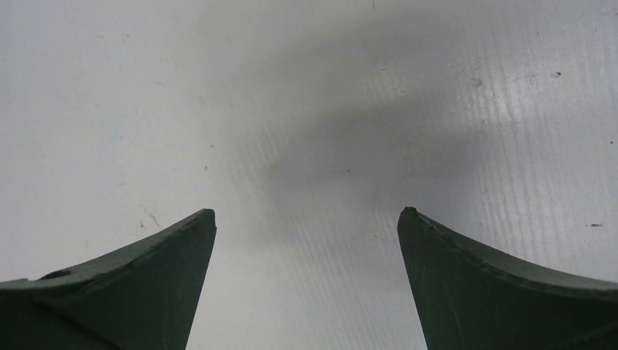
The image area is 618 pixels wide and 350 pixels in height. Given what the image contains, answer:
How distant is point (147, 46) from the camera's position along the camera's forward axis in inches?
8.17

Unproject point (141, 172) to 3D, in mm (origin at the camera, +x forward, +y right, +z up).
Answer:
(236, -125, 1)

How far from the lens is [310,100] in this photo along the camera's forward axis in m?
0.18

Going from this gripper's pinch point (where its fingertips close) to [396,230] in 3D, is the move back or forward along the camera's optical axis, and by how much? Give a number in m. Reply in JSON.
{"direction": "forward", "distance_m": 0.028}

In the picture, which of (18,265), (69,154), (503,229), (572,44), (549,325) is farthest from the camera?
(18,265)

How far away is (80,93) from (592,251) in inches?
13.29

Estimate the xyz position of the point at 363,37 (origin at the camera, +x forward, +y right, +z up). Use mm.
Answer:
(159, 29, 70)

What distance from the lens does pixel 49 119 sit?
26.0 centimetres

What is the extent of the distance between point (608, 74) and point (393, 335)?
0.17 meters

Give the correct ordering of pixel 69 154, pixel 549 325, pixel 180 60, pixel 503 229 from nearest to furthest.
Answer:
pixel 549 325 → pixel 503 229 → pixel 180 60 → pixel 69 154

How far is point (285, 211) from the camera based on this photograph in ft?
0.66

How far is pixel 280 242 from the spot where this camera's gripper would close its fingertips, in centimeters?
6.5

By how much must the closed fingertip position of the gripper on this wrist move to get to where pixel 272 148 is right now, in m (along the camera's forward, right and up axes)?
(0.043, -0.020, 0.034)

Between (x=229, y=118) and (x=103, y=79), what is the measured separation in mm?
109

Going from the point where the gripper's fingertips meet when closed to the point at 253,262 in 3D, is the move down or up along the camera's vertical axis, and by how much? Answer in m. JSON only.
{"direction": "down", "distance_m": 0.043}

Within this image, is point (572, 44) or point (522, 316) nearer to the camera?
point (522, 316)

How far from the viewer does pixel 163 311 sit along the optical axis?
0.10m

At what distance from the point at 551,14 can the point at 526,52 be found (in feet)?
0.05

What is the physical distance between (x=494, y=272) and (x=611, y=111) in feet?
0.37

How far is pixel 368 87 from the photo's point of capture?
0.16 m

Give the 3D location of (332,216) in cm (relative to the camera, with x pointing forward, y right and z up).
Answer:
(18.9, 1.6, -2.5)

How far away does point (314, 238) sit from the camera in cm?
19.7

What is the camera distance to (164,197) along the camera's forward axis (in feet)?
0.77

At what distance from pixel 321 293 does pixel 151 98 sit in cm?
17.6

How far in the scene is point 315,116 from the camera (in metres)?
0.18

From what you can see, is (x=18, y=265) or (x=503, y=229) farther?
(x=18, y=265)

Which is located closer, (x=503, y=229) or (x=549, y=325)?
(x=549, y=325)
